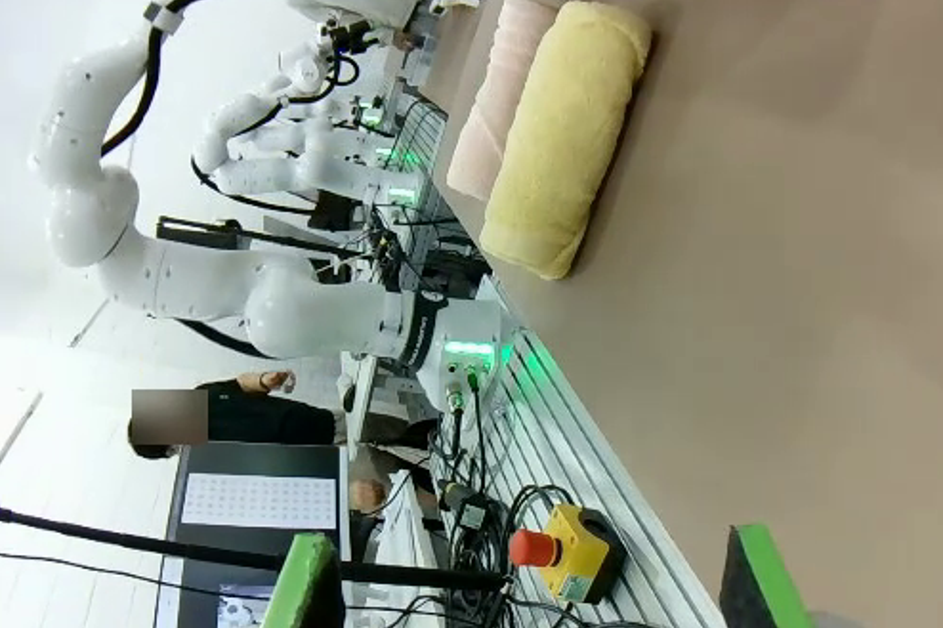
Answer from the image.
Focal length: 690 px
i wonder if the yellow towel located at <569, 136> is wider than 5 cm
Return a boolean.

True

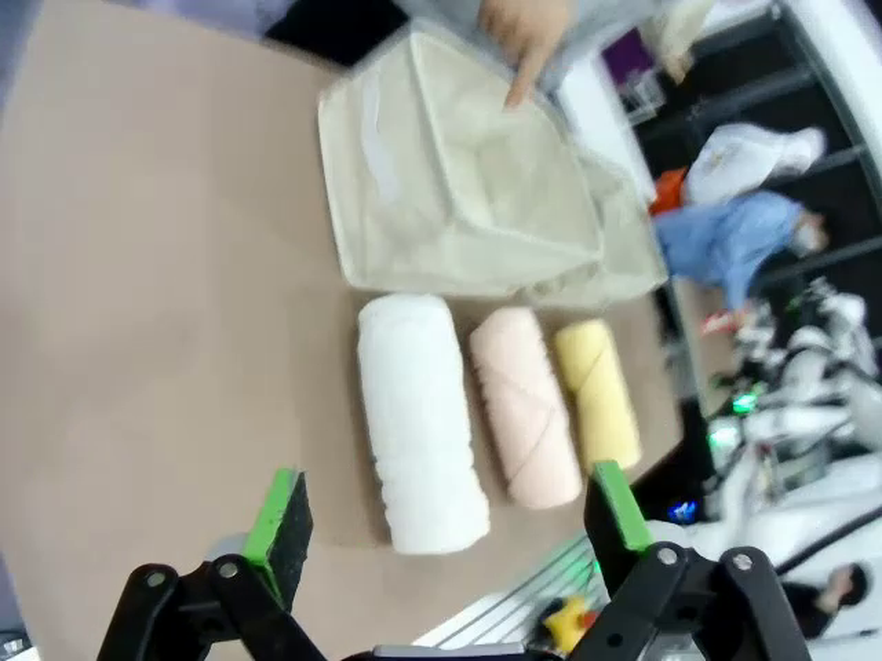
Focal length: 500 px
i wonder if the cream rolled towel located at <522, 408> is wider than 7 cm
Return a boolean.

True

